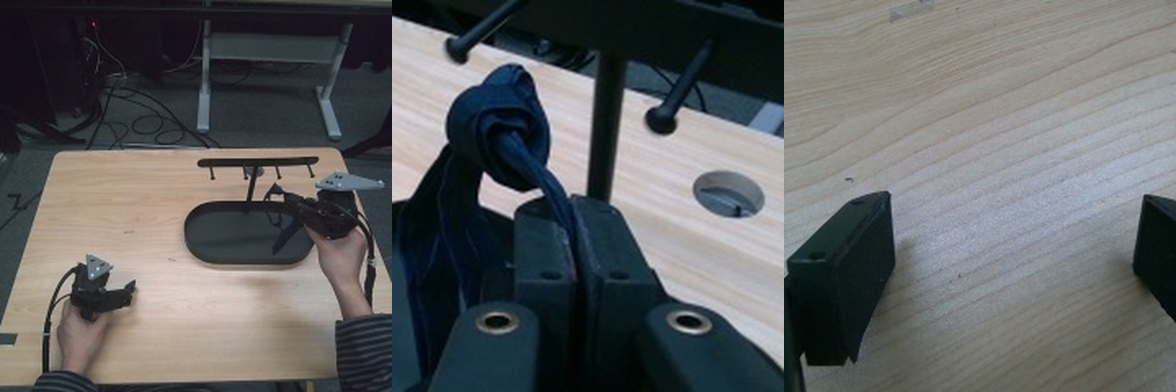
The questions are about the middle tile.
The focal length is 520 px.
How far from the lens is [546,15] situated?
18.4cm

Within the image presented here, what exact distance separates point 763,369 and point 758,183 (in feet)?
1.145

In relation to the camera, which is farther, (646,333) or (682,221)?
(682,221)

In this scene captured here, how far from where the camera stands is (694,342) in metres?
0.070

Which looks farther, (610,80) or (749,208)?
(749,208)

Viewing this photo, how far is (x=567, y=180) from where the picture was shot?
390 mm

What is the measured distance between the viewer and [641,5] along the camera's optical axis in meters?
0.168

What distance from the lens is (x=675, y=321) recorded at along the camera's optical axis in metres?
0.075

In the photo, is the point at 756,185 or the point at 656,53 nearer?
the point at 656,53

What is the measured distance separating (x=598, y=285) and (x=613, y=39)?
11.8 centimetres

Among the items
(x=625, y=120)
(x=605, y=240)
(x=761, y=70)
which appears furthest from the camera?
(x=625, y=120)

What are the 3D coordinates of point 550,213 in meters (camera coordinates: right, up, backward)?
(-0.008, -0.004, -0.108)

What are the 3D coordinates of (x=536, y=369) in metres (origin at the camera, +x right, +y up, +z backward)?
(-0.006, -0.022, -0.064)

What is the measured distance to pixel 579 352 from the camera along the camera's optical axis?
3.40 inches

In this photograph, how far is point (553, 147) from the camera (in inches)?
16.47

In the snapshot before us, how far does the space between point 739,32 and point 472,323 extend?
12.6cm

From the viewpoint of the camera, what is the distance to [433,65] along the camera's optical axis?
49.9 cm

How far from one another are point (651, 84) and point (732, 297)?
1451 millimetres

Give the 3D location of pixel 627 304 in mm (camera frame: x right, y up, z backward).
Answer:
(6, -17, -81)

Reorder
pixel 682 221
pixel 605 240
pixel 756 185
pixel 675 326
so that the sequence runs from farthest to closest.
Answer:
pixel 756 185 > pixel 682 221 > pixel 605 240 > pixel 675 326

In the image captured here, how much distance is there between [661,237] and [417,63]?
307 mm

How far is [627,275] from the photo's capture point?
8.3 centimetres

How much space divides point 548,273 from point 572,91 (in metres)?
0.407
